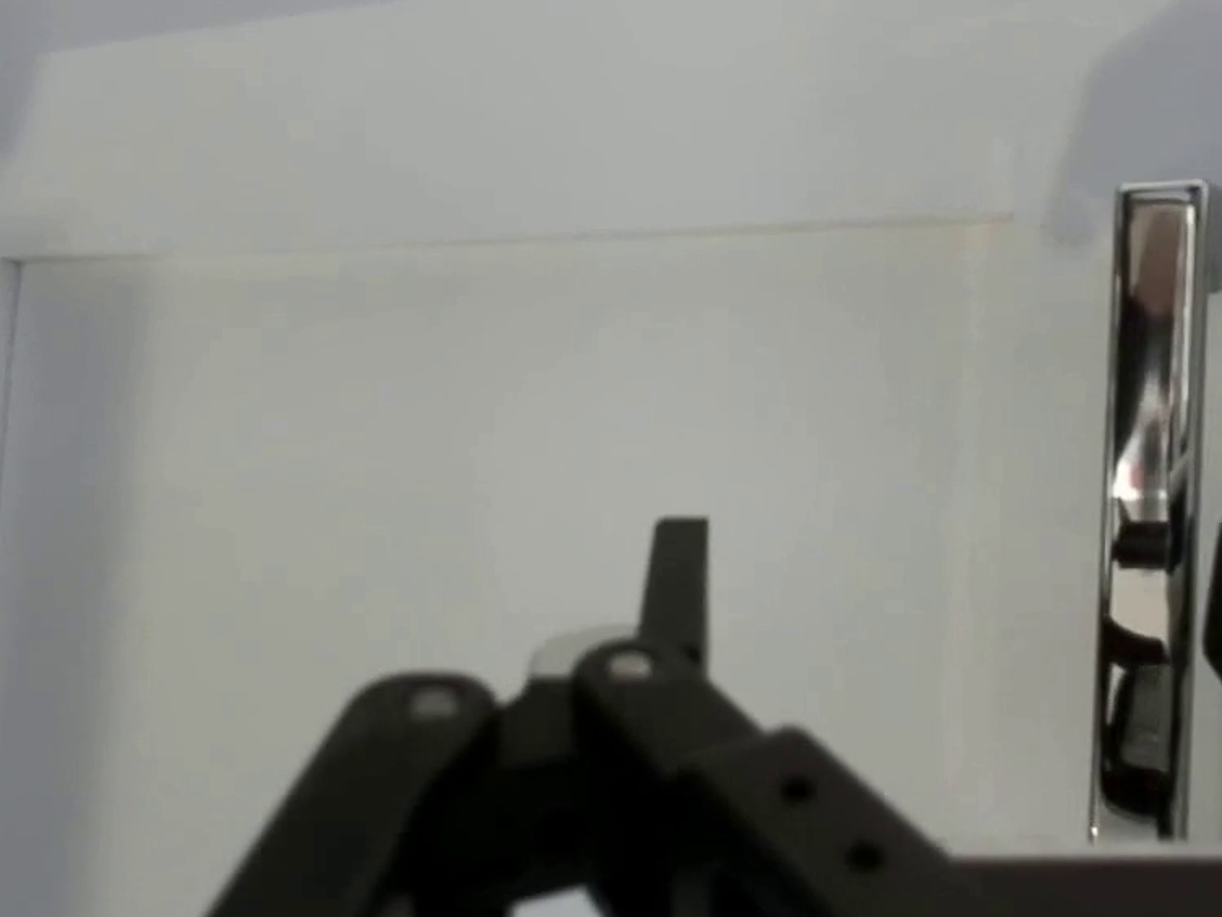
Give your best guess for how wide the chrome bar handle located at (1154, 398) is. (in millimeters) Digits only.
14
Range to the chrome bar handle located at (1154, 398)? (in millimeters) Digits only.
179
